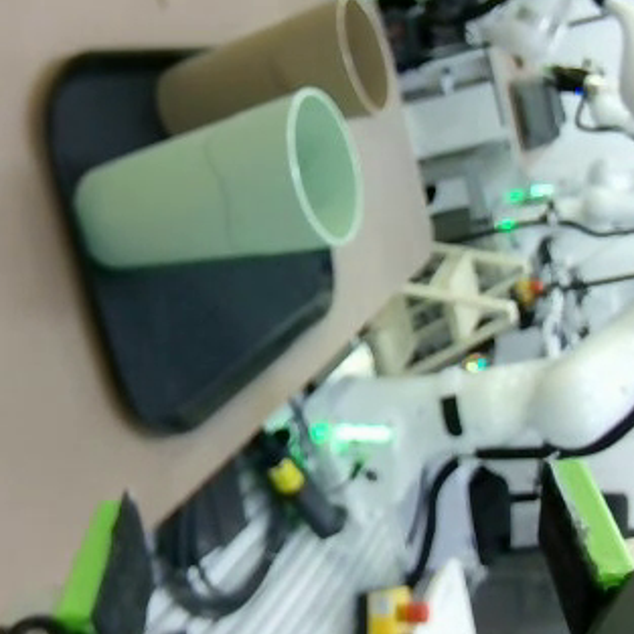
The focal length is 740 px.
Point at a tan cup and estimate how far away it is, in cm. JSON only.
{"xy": [331, 47], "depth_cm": 46.7}
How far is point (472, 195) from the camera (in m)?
2.486
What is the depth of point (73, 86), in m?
0.463
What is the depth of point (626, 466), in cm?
297.3
